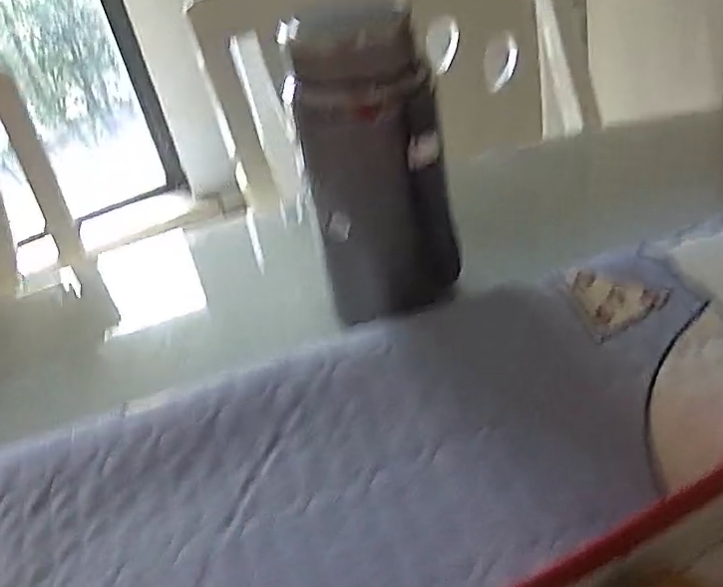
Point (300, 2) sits 24.0 inches from the camera.
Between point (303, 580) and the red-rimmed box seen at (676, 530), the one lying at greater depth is point (303, 580).
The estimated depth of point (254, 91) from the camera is 24.8 inches.
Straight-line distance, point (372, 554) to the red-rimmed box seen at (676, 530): 5.2 inches.
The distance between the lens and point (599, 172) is 22.4 inches.
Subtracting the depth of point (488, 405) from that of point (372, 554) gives -2.1 inches.
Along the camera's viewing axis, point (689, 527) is 10.3 inches out.
